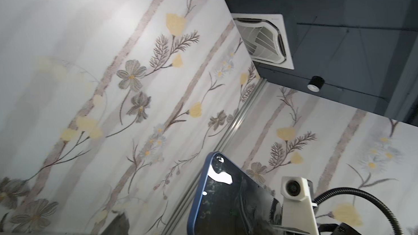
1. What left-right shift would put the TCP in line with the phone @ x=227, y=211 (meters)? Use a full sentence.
The side offset from the fingertips to the phone @ x=227, y=211 works out to 0.034 meters to the right.
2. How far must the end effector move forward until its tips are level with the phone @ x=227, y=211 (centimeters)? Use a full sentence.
Counting only the direction the gripper points, the phone @ x=227, y=211 is ahead of the jaw tips by 5.3 centimeters.
